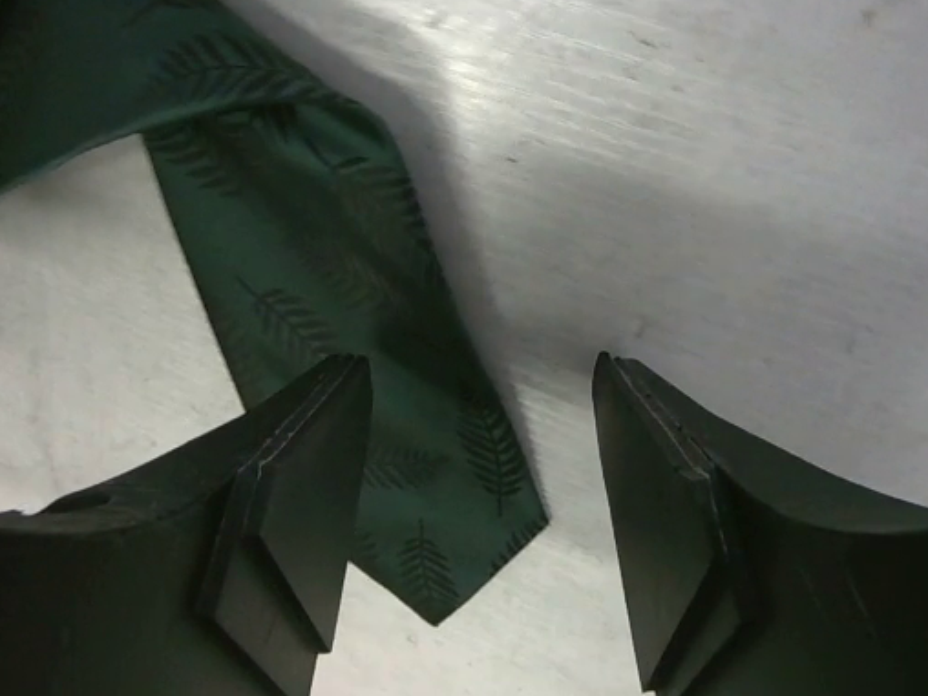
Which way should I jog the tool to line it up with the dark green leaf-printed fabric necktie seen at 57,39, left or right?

Left.

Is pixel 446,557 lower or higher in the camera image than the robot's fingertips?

Lower.

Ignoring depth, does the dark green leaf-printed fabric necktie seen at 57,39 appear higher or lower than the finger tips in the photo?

Higher.

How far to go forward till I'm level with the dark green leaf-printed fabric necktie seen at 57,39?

3.6cm.

